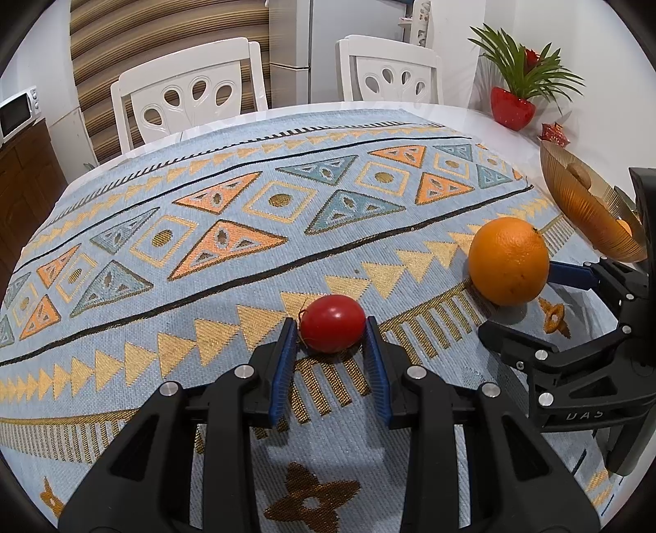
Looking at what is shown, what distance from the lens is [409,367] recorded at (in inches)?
3.03

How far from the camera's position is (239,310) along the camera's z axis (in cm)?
13.5

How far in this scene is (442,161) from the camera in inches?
10.09

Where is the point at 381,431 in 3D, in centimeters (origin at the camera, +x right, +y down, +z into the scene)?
(2.4, 7.8, 9.7)

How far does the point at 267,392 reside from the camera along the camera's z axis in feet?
0.230

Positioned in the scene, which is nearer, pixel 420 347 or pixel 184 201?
pixel 420 347

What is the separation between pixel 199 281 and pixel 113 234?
0.120m

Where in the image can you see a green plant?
[527,76]

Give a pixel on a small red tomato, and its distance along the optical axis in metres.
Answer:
(332,323), 0.109 metres

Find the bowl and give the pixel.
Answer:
(582, 213)

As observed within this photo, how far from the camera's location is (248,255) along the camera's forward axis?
16.1 cm

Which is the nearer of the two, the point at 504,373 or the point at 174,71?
the point at 504,373

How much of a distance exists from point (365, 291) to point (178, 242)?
0.138 meters

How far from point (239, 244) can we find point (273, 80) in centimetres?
144.0

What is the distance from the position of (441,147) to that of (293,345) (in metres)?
0.310

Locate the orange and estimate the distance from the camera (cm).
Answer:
(508, 263), 11.7 cm

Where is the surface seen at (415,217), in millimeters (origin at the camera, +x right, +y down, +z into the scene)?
(71, -37, 195)

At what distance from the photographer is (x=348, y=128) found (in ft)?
0.991

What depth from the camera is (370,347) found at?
9.8 cm

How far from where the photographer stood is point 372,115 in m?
0.380

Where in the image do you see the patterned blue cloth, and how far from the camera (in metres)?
[245, 263], 0.156 metres

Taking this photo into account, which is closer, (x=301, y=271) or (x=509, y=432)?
(x=509, y=432)
